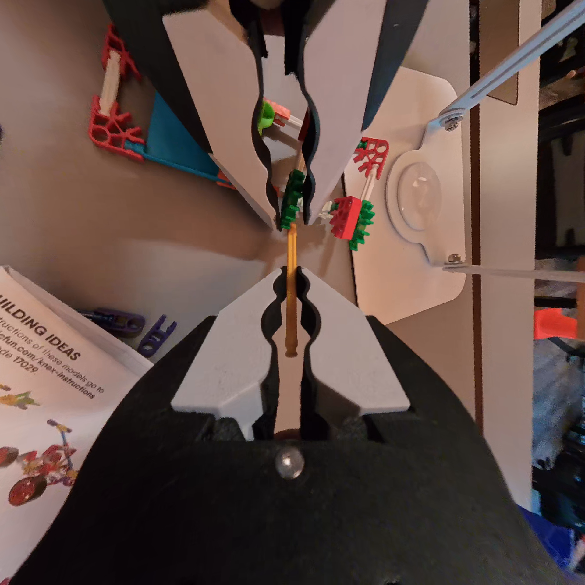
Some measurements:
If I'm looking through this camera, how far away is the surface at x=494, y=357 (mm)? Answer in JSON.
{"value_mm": 345}
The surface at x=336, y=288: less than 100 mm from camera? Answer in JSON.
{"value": false}
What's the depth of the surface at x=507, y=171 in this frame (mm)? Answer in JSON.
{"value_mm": 325}
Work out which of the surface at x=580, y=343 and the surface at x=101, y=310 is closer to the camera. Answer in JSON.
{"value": "surface at x=101, y=310"}
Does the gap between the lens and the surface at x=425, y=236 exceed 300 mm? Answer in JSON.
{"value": false}
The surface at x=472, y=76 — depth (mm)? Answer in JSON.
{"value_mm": 283}
